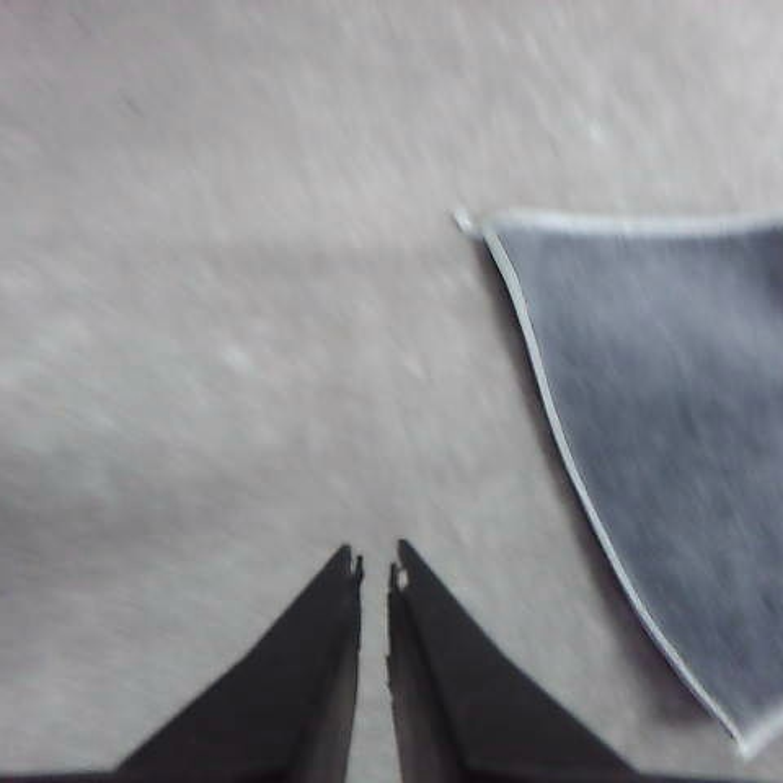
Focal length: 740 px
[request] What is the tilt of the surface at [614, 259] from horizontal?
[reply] 1°
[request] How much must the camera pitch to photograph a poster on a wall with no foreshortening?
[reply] 53°
